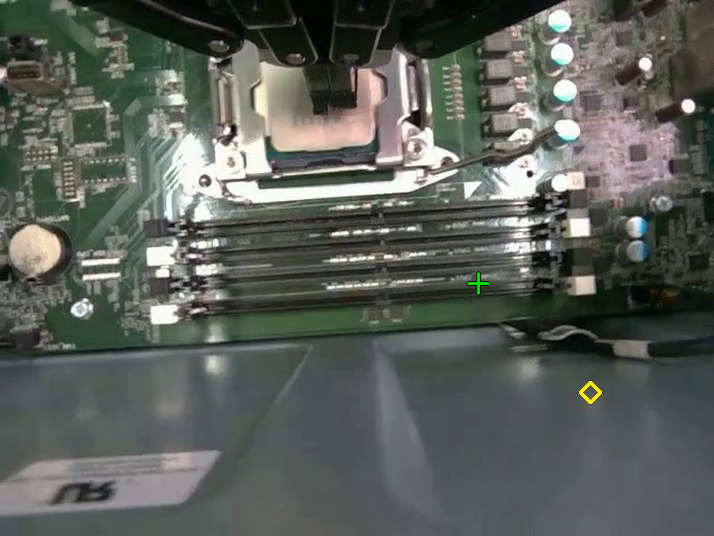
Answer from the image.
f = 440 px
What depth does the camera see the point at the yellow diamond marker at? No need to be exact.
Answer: The camera is 10 centimeters from the point at the yellow diamond marker.
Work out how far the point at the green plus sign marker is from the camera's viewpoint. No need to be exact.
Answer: The camera is 17 centimeters from the point at the green plus sign marker.
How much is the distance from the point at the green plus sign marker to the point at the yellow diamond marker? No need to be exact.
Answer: I get 8 centimeters.
